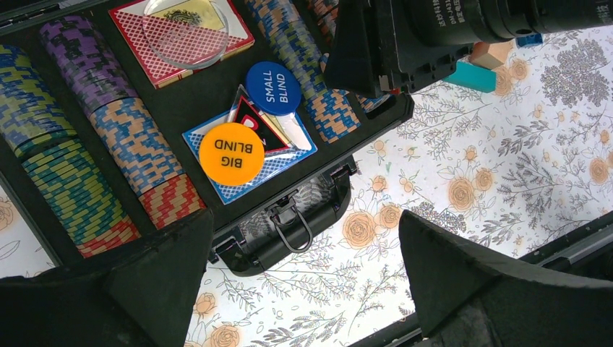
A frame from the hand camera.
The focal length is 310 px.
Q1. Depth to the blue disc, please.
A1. around 25.4 cm

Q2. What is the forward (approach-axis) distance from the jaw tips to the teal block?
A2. around 26.7 cm

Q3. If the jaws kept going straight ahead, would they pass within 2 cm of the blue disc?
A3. no

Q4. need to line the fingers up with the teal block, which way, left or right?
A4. right

